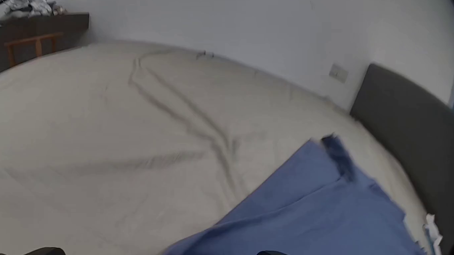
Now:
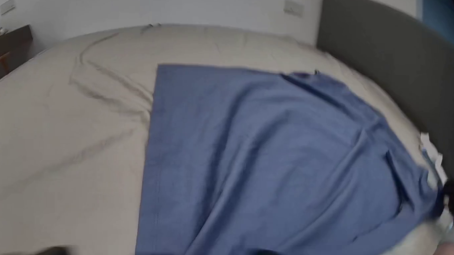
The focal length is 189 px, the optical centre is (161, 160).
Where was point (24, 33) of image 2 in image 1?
[82, 19]
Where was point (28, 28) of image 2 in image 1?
[87, 16]
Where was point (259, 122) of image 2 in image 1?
[312, 178]
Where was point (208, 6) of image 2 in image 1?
[262, 51]
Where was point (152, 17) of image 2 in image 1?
[207, 46]
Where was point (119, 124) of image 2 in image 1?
[192, 144]
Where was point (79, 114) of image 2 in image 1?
[147, 120]
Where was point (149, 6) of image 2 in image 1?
[208, 34]
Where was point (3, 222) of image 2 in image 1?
[44, 213]
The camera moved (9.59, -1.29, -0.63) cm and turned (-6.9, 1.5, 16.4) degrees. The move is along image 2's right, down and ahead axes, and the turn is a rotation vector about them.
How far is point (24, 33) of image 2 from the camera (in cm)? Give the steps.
In image 1: (82, 19)
Lens distortion: too large to triangulate
Estimated depth ~ 97.8 cm
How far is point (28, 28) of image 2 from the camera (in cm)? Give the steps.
In image 1: (87, 16)
Lens distortion: too large to triangulate
Estimated depth ~ 99.5 cm
